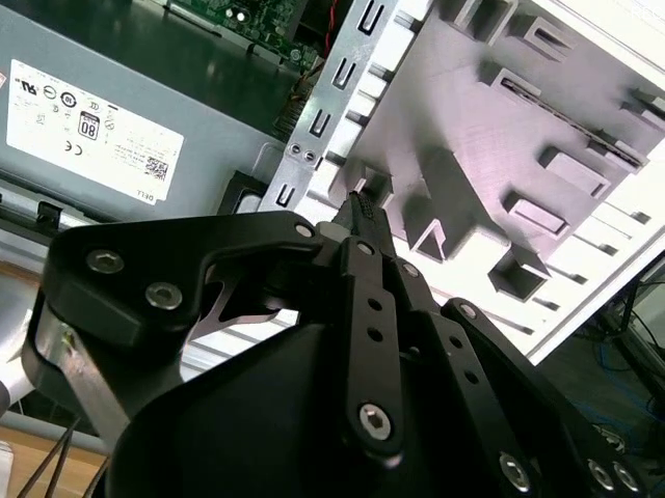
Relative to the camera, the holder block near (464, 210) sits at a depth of 24.7 centimetres.
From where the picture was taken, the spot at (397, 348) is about 8.3 centimetres away.
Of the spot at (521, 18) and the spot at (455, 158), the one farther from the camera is the spot at (455, 158).
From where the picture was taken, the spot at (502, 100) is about 31.9 centimetres away.
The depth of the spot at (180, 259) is 8.5 centimetres.
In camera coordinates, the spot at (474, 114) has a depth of 32.6 centimetres.
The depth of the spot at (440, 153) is 34.4 centimetres.
